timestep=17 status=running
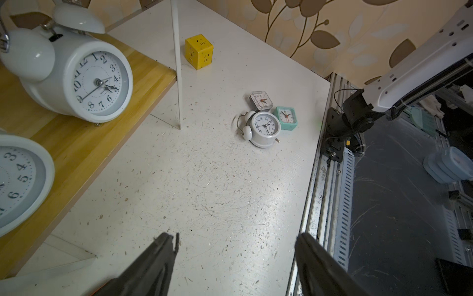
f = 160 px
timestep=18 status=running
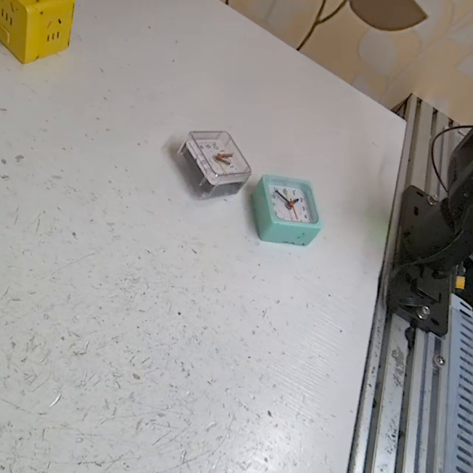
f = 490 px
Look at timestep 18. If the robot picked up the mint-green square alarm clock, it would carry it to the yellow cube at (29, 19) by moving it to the left in the frame.
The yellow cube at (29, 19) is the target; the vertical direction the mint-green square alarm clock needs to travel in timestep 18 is up.
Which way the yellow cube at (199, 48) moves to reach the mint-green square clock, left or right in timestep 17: right.
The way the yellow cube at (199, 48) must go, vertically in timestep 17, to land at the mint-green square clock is down.
